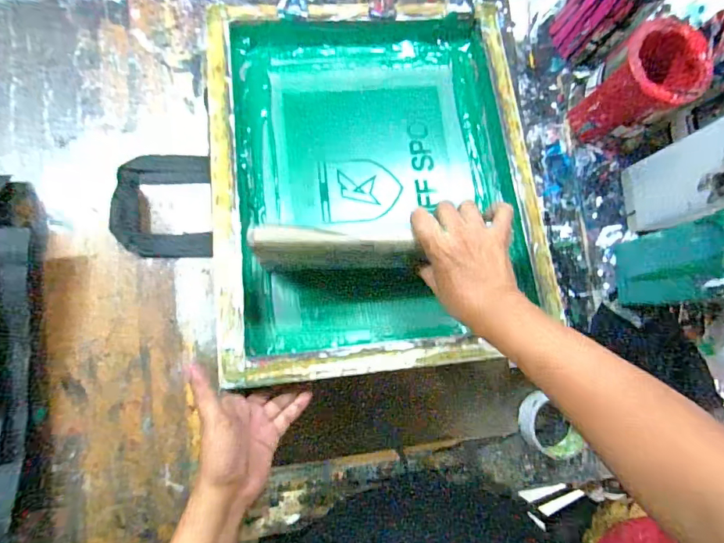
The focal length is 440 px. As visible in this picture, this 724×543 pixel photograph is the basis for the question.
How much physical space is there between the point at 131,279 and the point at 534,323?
0.509m

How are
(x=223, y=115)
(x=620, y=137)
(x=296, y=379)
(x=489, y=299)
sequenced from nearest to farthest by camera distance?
(x=489, y=299), (x=296, y=379), (x=223, y=115), (x=620, y=137)

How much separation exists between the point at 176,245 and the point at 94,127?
0.648 feet

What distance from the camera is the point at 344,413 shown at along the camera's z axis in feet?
1.983

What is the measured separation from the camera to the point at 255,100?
2.008ft

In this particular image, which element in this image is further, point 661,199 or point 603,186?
point 603,186

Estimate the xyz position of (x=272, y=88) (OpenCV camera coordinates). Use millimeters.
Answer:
(-123, -254, 623)

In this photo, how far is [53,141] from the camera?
0.617 meters

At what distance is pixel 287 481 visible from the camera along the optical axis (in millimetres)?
580

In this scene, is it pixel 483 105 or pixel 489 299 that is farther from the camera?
pixel 483 105

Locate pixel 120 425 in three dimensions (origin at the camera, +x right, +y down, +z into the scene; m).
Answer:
(-0.307, 0.197, 0.574)

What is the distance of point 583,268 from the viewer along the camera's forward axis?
2.089 feet

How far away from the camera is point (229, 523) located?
401 mm

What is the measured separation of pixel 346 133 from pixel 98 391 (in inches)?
18.37

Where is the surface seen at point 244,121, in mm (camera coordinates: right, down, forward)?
(-155, -199, 597)

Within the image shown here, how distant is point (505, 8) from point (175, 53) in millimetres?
503

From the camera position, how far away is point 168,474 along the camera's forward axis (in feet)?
1.871

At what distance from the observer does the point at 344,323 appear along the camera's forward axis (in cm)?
53.4

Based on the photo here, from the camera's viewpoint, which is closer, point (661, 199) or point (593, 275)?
point (661, 199)

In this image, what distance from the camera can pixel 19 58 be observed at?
24.50 inches

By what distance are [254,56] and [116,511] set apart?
624 millimetres

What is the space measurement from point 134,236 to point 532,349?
0.514 metres

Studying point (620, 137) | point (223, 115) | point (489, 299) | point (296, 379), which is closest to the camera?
point (489, 299)
